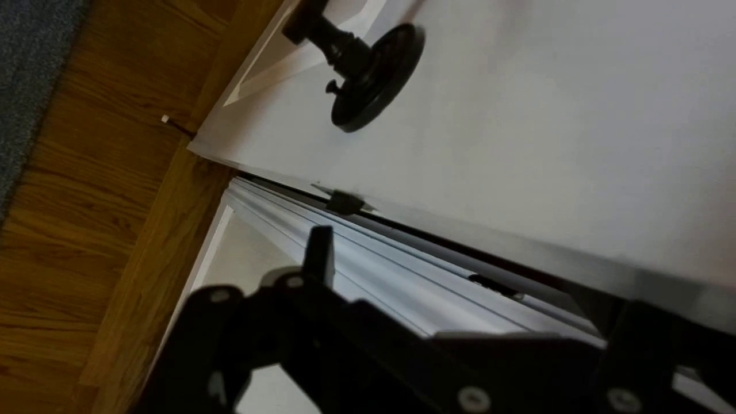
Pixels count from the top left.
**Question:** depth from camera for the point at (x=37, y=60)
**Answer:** It's about 87.3 cm away.

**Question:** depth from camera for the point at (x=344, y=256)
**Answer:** It's about 43.6 cm away.

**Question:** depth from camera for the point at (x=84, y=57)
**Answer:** It's about 91.2 cm away.

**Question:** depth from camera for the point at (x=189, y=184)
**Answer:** It's about 104.9 cm away.

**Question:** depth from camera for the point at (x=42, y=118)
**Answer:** It's about 89.1 cm away.

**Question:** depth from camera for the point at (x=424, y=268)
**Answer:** It's about 32.7 cm away.

